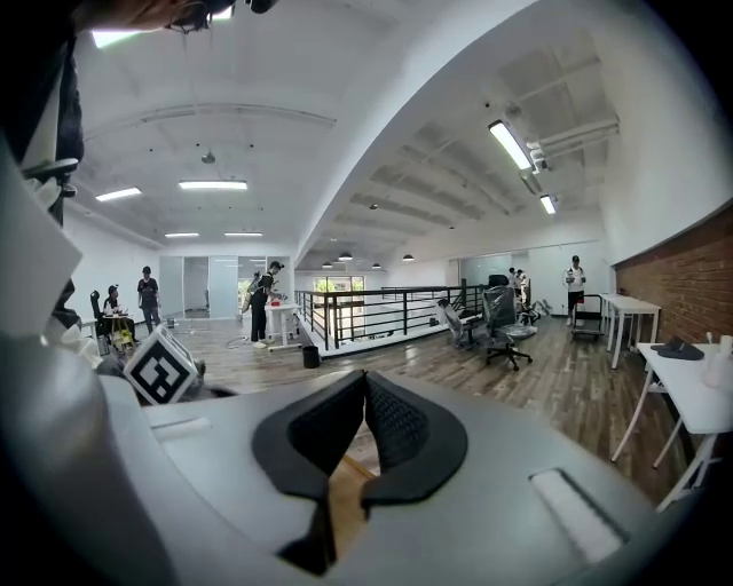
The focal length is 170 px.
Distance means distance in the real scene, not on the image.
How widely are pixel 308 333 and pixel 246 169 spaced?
374.9cm

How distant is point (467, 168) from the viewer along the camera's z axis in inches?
111.69

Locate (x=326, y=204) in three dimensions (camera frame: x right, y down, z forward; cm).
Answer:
(-52.3, -109.5, 215.3)

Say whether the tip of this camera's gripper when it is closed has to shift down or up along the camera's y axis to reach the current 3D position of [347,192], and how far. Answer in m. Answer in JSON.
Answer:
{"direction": "up", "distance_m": 1.086}

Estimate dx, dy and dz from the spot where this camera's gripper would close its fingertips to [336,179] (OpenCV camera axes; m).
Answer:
(-0.340, -1.291, 1.690)

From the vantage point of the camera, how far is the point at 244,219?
5.136m

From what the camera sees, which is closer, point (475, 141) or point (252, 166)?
point (475, 141)

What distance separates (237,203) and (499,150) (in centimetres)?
639.5

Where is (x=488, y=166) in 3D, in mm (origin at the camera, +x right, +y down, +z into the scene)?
(2477, -2430, 2652)

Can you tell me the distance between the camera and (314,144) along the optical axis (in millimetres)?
2479

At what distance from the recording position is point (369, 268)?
5.367m

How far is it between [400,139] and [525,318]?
260.0 centimetres

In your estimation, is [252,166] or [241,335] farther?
[241,335]

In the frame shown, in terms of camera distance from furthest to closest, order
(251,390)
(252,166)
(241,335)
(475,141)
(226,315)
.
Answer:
(226,315)
(241,335)
(252,166)
(475,141)
(251,390)

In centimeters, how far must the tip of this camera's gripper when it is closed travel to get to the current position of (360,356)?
267.6

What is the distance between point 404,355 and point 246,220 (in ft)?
21.495

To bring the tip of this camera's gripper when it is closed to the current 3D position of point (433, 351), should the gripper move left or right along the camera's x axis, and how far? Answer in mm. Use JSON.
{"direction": "right", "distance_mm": 1083}

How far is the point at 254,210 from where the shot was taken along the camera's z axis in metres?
4.631

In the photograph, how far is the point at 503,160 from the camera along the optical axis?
2.374 meters

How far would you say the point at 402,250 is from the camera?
213.04 inches

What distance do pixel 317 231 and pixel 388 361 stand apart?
253.7 cm

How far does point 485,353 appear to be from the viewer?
7.409 ft

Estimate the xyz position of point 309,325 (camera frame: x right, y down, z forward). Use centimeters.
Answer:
(-136.4, 95.5, 401.7)

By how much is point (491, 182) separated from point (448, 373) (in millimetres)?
4215

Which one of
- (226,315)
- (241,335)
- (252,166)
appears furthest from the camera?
(226,315)

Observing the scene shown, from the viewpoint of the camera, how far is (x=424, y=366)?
209.6 cm

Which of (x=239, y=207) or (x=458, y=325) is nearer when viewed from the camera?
(x=458, y=325)
